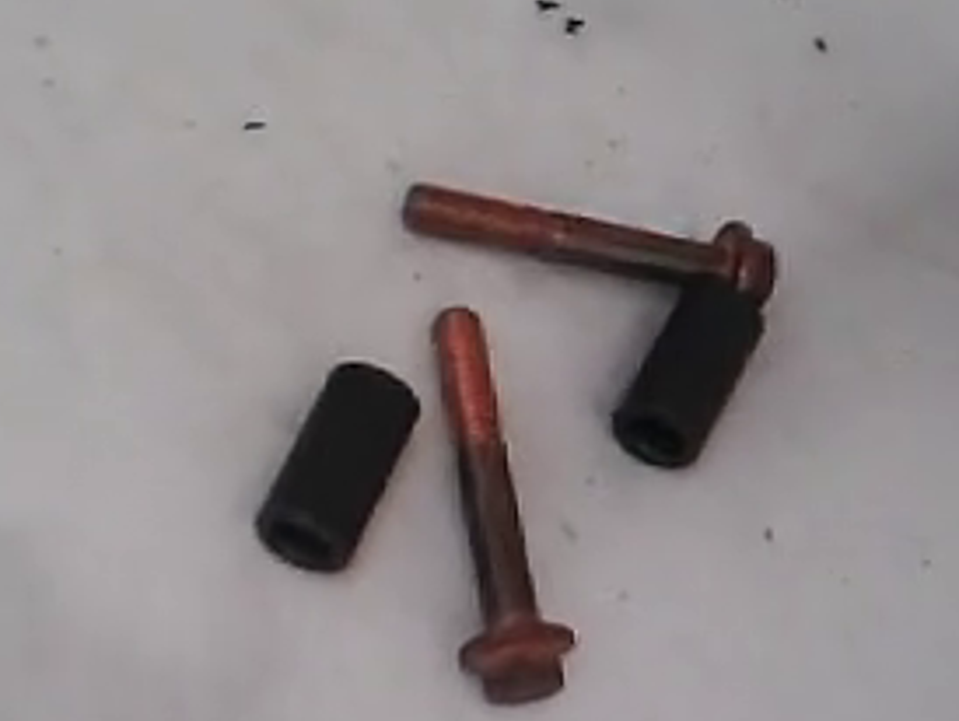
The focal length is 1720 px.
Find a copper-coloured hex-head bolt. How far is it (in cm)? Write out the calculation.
Pixel: (446, 215)
Edge pixels: (405, 216), (739, 259)
Span in pixels = √((739 − 405)² + (259 − 216)²) = 337 px
Real span ≈ 6.6 cm
Distance from the camera = focal length × real span ÷ span in pixels = 1720 × 6.6 ÷ 337 = 33.7 cm
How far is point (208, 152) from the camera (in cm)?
32.2
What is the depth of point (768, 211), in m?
0.358
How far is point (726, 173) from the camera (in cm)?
35.8
